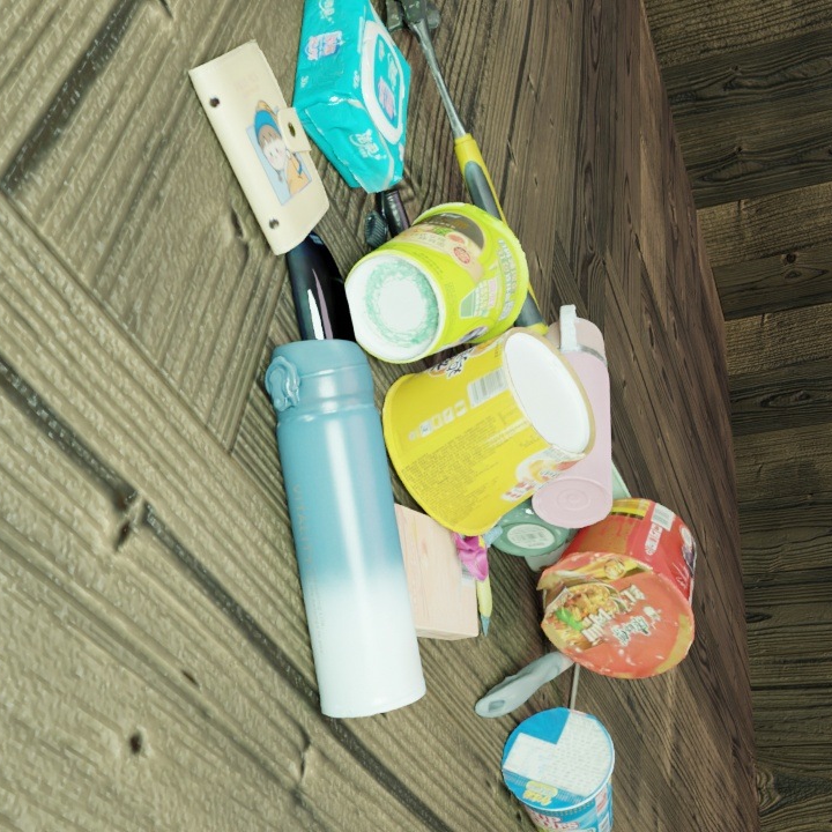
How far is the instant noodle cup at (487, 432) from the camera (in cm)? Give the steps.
Opposite edges: (403, 486), (567, 361)
Real size across the view ~ 15.5 cm
Apparent size = sqrt((567 - 403)**2 + (486 - 361)**2) = 206 px
Focal length ~ 1060 px
Depth = focal length * real size / apparent size = 1060 * 15.5 / 206 = 79.8 cm
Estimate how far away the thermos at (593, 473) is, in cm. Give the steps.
Opposite edges: (574, 306), (555, 526)
Real size across the view ~ 18.9 cm
Apparent size = sqrt((574 - 555)**2 + (526 - 306)**2) = 221 px
Depth = focal length * real size / apparent size = 1060 * 18.9 / 221 = 90.7 cm
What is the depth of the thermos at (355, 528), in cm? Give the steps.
Opposite edges: (312, 340), (376, 714)
Real size across the view ~ 22.6 cm
Apparent size = sqrt((376 - 312)**2 + (714 - 340)**2) = 379 px
Depth = focal length * real size / apparent size = 1060 * 22.6 / 379 = 63.2 cm
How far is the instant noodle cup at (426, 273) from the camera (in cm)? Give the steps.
Opposite edges: (348, 307), (525, 254)
Real size across the view ~ 13.6 cm
Apparent size = sqrt((525 - 348)**2 + (307 - 254)**2) = 185 px
Depth = focal length * real size / apparent size = 1060 * 13.6 / 185 = 77.9 cm
